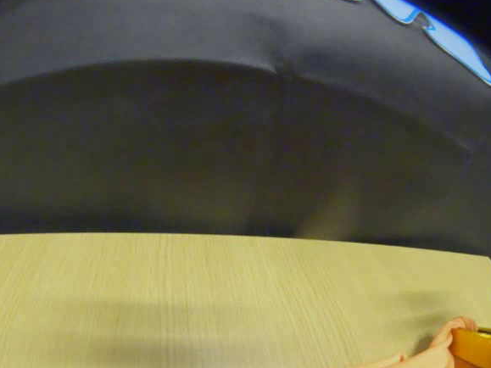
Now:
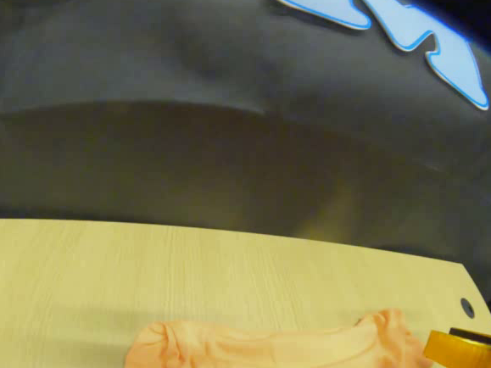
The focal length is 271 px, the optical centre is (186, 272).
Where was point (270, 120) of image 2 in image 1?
[285, 81]
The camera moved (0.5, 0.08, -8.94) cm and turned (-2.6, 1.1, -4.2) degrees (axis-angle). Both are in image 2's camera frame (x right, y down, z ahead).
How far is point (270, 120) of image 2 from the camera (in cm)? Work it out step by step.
In image 1: (285, 81)
Lens distortion: too large to triangulate
Depth: about 25.7 cm
